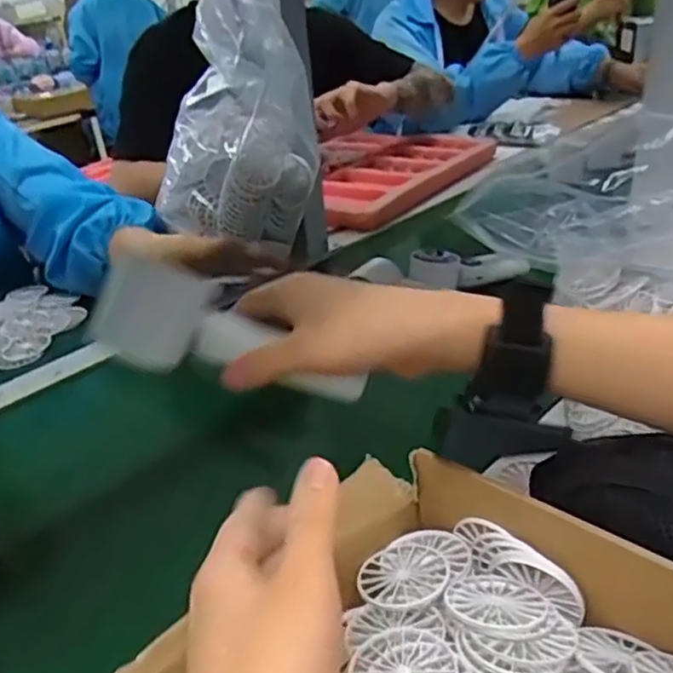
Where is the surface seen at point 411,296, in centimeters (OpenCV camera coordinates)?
(3.8, -2.0, 35.0)

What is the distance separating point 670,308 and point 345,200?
0.624 metres

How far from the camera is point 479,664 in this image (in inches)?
12.49

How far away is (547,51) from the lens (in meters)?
1.509

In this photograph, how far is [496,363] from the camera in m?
0.353

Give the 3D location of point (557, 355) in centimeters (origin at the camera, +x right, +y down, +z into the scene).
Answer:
(11.0, 1.0, 34.0)

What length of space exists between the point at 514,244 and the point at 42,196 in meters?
0.570

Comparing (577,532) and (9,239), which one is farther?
(9,239)

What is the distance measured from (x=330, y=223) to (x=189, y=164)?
10.67 inches

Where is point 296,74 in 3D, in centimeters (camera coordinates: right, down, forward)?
(-4.4, -28.2, 73.8)

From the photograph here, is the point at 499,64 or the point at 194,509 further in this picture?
the point at 499,64

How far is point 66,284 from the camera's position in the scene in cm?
83.8

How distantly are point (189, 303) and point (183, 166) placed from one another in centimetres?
43.8

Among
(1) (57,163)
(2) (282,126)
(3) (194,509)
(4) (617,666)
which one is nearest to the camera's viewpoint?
(4) (617,666)

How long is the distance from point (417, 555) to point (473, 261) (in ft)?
1.483

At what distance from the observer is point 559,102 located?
1.709 m

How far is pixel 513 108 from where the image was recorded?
5.576ft

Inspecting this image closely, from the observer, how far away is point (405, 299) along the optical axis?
0.349m

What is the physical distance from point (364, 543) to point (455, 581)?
0.059 metres

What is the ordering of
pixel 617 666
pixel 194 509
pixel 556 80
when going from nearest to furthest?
1. pixel 617 666
2. pixel 194 509
3. pixel 556 80

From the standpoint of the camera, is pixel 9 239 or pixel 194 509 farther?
pixel 9 239

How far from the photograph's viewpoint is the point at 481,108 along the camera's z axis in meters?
1.489

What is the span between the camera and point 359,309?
341mm
